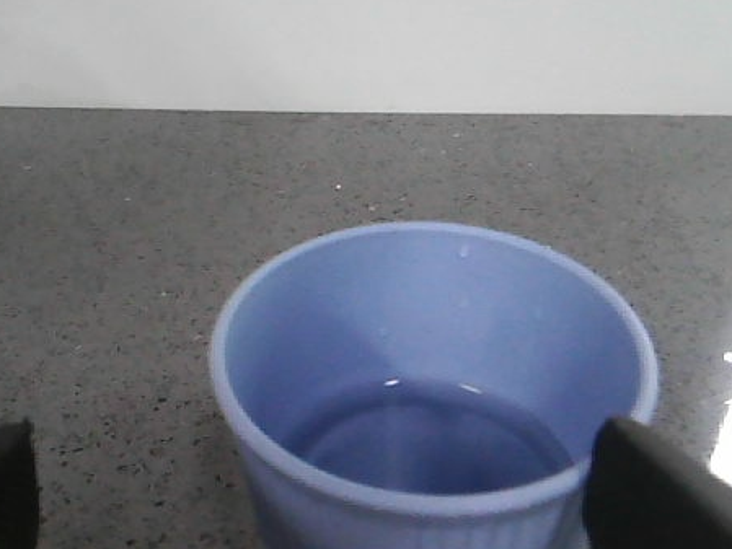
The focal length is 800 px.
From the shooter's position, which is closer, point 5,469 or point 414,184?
point 5,469

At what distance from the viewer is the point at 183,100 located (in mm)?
496

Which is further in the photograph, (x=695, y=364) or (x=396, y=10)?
(x=396, y=10)

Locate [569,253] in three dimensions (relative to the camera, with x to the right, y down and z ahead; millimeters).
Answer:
(93, -10, 372)

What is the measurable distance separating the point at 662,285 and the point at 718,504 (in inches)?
11.18

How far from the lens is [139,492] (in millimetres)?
258

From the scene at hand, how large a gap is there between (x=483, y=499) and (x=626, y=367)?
46mm

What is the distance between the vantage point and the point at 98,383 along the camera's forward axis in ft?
0.982

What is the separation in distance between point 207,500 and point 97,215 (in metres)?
0.198

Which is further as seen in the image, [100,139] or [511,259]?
[100,139]

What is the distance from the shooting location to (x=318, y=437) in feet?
0.633

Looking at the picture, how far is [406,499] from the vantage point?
0.125 meters

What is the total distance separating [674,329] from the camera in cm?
32.8

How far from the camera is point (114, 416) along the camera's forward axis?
28.6 centimetres

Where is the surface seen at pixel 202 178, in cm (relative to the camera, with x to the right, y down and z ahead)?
(-8.9, -5.3, 43.1)

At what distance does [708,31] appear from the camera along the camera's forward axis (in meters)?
0.458

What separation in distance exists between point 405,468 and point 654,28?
35.2cm

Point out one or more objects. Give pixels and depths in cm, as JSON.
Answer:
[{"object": "light-blue ribbed cup", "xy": [432, 541], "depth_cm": 12.8}]
